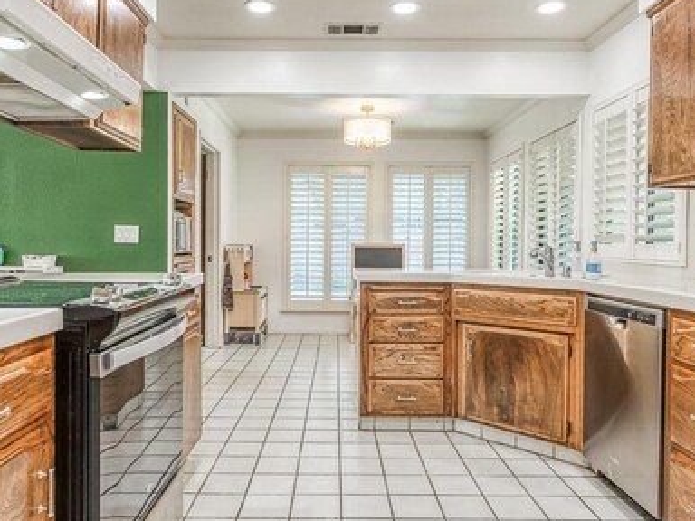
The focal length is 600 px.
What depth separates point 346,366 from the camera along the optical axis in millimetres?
5542

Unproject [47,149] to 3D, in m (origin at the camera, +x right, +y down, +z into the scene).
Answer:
(-2.01, -0.74, 4.07)

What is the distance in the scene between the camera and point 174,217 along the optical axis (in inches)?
174

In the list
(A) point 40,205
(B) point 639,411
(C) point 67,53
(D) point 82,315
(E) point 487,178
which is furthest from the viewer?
(E) point 487,178

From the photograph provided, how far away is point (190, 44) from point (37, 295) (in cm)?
304

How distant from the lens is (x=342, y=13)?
12.5 ft

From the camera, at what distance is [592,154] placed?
4183mm

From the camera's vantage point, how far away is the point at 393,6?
12.1ft

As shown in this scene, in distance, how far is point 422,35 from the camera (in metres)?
4.15

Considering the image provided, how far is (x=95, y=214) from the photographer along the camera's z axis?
418 centimetres

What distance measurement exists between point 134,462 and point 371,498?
1.22 metres

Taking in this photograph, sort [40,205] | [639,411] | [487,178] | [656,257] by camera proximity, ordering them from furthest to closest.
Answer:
[487,178]
[40,205]
[656,257]
[639,411]

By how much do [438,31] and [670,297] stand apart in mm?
2579

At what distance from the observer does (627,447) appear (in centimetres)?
249

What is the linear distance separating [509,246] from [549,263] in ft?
9.86

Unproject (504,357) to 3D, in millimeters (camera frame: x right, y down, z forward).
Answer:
(864, 536, 3323)

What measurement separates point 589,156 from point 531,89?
2.04ft

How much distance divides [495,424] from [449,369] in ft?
1.36

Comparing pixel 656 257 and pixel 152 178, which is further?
pixel 152 178

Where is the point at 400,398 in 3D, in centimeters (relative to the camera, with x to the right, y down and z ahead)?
(32, 83, 360)

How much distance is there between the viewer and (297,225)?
7.52 metres

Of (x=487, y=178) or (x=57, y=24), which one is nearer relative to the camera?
(x=57, y=24)

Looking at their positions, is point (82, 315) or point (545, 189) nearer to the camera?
point (82, 315)
